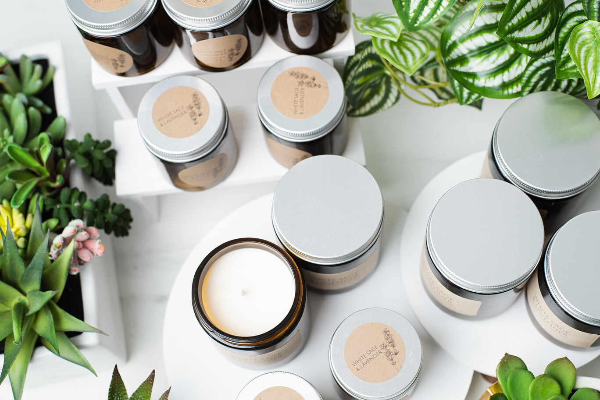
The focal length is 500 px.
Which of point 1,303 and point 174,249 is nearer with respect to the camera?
point 1,303

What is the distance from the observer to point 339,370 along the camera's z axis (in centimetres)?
42

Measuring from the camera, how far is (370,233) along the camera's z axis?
438 mm

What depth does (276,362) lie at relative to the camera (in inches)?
18.6

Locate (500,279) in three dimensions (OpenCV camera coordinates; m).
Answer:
(0.16, 0.07, 0.41)

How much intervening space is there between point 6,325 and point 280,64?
37cm

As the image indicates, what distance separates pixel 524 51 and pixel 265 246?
0.28 meters

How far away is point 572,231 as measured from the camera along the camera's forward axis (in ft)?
1.37

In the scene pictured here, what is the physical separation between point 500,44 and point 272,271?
0.97ft

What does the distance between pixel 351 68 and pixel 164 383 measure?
1.43 ft

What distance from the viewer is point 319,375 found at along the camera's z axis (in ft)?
1.60

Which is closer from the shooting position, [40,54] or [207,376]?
[207,376]

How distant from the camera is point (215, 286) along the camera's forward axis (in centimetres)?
46

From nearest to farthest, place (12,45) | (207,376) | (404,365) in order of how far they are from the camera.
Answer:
(404,365)
(207,376)
(12,45)

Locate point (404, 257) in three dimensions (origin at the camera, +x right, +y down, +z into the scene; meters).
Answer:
(0.11, 0.06, 0.51)

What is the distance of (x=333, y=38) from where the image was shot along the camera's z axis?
19.2 inches

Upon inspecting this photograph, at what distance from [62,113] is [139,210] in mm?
155

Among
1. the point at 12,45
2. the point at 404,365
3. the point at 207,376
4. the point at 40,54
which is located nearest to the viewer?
the point at 404,365

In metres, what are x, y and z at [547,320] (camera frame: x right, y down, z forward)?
(0.22, 0.11, 0.44)

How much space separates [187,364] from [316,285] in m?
0.16

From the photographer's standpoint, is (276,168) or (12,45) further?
(12,45)

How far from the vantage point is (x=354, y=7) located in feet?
2.38

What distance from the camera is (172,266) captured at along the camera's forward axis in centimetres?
67
